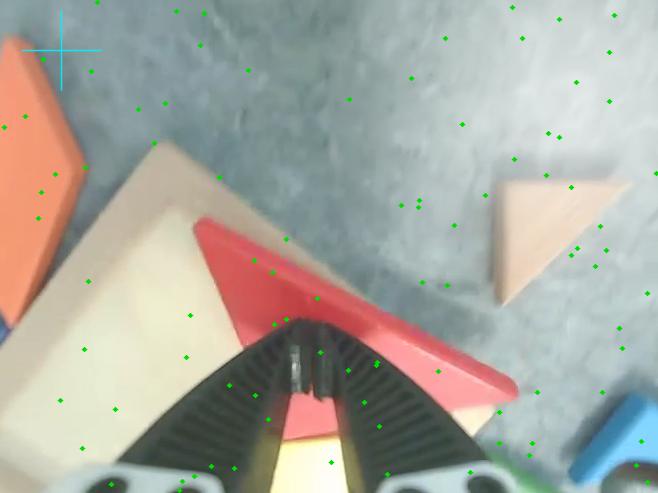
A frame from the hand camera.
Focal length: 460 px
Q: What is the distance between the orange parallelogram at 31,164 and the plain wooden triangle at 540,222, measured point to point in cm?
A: 13.1cm
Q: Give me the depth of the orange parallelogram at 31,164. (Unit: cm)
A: 11.6cm
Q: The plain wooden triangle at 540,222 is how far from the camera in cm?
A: 12.3cm
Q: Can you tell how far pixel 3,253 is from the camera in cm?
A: 12.0cm
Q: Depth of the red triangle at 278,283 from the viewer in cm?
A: 12.0cm
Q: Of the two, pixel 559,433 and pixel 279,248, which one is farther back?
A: pixel 559,433
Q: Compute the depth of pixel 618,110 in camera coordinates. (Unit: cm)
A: 12.7cm
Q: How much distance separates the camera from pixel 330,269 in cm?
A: 13.3cm
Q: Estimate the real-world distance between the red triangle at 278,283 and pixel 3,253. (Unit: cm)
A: 7.1cm
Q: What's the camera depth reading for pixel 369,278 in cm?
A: 13.5cm
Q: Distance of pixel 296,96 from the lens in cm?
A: 12.2cm
